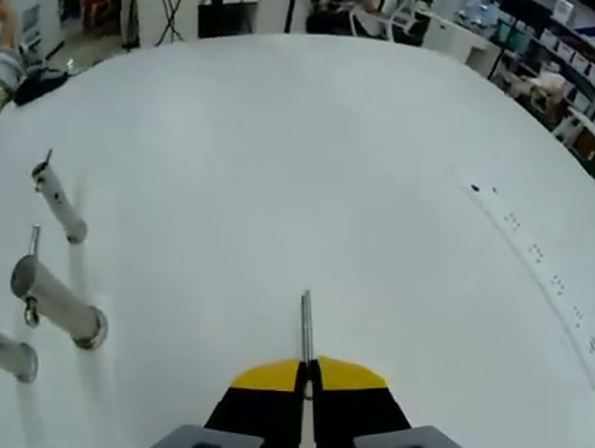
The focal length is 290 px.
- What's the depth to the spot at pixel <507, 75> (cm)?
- 260.0 cm.
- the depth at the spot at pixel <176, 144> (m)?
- 0.232 m.
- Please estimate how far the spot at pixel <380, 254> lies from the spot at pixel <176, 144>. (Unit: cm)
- 19.1 cm.
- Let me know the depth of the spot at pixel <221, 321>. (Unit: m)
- 0.146 m.
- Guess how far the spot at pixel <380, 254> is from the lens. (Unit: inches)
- 7.5 in.
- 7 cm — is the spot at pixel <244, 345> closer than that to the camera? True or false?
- False.
